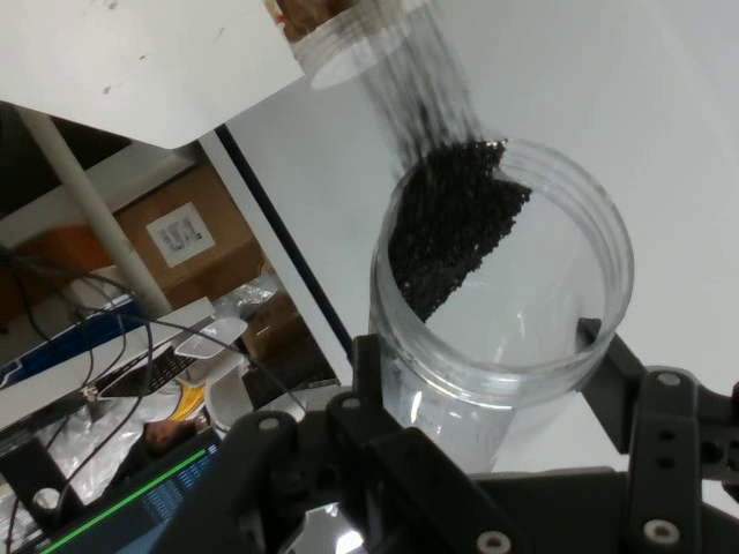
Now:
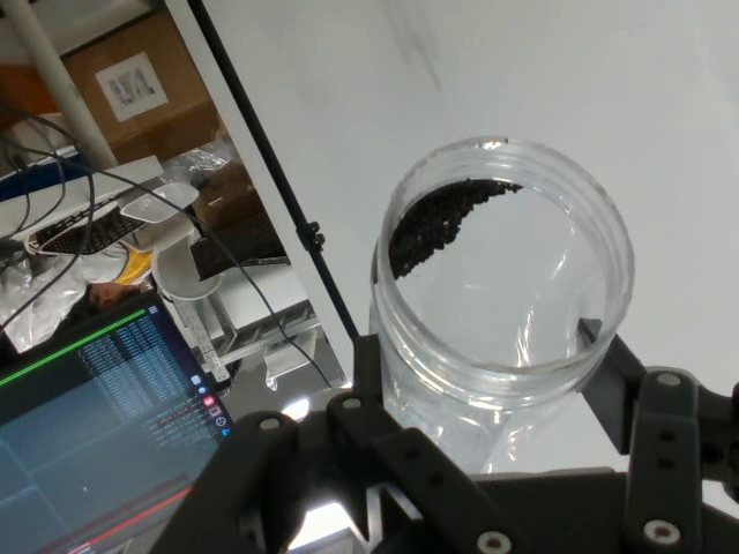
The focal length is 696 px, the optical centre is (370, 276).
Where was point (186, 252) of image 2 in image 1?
[238, 382]
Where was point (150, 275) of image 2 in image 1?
[204, 408]
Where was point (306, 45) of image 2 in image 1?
[340, 179]
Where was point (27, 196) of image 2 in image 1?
[90, 352]
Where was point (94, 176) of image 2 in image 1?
[150, 324]
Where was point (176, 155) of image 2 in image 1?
[225, 293]
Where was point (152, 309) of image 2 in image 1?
[212, 449]
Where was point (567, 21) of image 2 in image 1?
[586, 130]
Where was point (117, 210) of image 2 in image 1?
[170, 350]
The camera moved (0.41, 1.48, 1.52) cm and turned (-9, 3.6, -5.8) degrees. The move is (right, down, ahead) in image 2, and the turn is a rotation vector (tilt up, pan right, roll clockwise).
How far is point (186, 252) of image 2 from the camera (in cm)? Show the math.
Match in image 1: (238, 382)
Lens distortion: small
Without the rotation = (238, 382) rotated by (9, -3.6, 5.8) degrees = (189, 257)
Shift in y = 257 - 252 = 5 px, too small to triangulate
Estimated depth ≈ 241.5 cm
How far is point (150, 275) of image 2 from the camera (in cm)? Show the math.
Match in image 1: (204, 408)
Lens distortion: small
Without the rotation = (204, 408) rotated by (9, -3.6, 5.8) degrees = (153, 279)
Shift in y = 279 - 275 = 4 px, too small to triangulate
Estimated depth ≈ 266.9 cm
